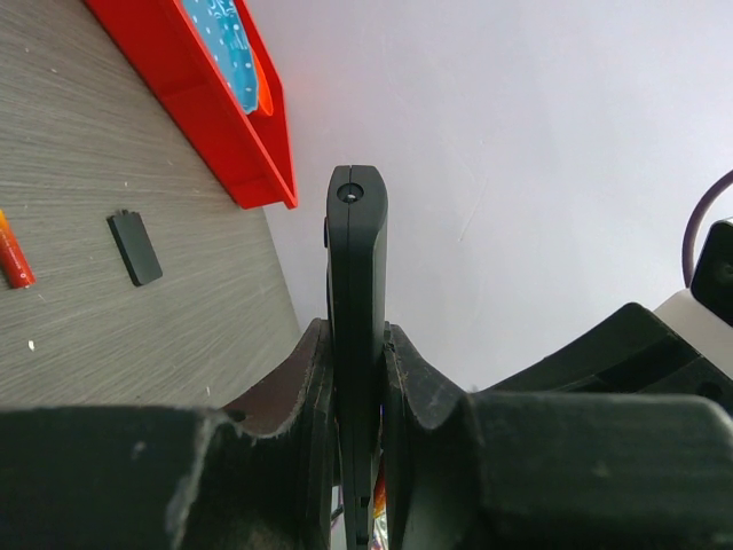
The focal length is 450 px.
Operator: Estimate how far from the lens the flat black cover at [135, 248] is. I need it in cm. Number only.
Robot: 35.0
Operator: what depth is the point at [39, 335] at
I need it in cm. Number only.
Robot: 24.7
Operator: What's the spatial distance between the point at [223, 172] and the flat black cover at [135, 248]? I need it in cm. Number only.
Robot: 23.0
Operator: Give me the depth of the black remote control at [357, 265]. I need it in cm. Number only.
Robot: 9.1
Operator: I'd like to know the distance between the black remote control at [357, 265] and the point at [356, 378]. I need it in cm. Number only.
Robot: 3.2
